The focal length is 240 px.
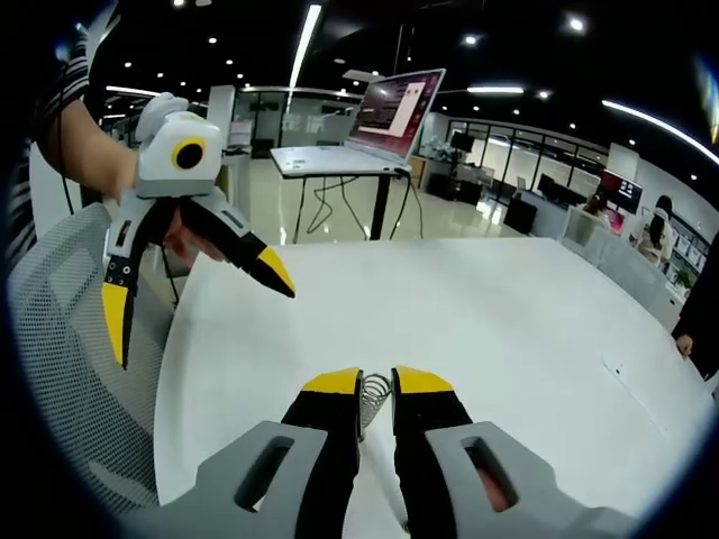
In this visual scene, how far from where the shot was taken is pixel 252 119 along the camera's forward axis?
171.23 inches

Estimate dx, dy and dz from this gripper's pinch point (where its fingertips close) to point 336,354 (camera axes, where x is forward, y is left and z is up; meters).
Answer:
(0.107, 0.039, -0.031)

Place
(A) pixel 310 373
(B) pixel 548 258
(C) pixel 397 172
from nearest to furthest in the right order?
(A) pixel 310 373 < (C) pixel 397 172 < (B) pixel 548 258

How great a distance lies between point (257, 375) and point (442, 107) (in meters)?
6.466

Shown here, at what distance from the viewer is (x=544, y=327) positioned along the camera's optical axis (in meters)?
0.306

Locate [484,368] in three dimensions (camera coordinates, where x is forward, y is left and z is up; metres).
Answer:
(0.232, -0.132, -0.120)

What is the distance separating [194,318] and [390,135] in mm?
524

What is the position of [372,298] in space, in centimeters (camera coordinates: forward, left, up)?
(32.4, -0.3, -4.6)

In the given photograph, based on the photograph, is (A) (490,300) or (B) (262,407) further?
(A) (490,300)

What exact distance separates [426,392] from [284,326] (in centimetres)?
21.0

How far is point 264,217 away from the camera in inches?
100.11

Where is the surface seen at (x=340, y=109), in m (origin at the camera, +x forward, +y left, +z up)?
(4.661, 0.680, 3.610)

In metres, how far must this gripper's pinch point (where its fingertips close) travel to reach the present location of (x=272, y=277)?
0.123

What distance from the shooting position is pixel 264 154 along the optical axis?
4.780m

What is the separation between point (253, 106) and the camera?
420.3cm

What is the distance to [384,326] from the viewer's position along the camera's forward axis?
0.916ft

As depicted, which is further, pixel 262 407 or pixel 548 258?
pixel 548 258

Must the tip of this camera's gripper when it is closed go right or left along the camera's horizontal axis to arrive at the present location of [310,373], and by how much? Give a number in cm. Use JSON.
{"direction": "left", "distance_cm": 6.1}

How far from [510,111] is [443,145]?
203.1cm

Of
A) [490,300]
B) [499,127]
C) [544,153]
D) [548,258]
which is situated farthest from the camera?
[499,127]

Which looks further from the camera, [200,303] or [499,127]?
[499,127]

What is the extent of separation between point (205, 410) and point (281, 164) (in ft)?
1.349

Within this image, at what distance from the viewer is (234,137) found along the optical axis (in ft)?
13.811

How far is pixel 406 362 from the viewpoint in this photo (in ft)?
0.769

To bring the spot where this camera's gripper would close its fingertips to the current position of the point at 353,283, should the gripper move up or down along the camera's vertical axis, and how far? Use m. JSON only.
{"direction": "up", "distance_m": 0.034}

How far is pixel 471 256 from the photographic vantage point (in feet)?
1.642

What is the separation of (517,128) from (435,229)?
3993 mm
